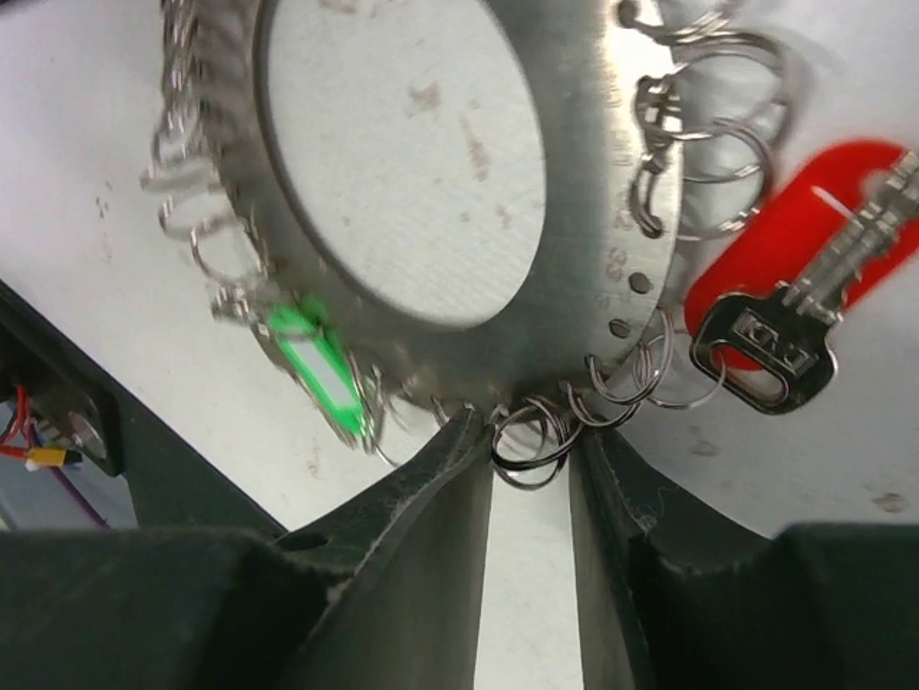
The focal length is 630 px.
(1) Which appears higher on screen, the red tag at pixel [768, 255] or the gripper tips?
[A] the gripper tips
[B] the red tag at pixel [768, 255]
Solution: [B]
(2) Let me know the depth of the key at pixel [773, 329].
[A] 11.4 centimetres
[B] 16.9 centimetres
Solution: [A]
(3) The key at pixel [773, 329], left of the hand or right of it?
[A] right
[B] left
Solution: [A]
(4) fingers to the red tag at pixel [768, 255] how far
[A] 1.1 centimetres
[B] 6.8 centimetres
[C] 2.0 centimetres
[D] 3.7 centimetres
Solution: [B]
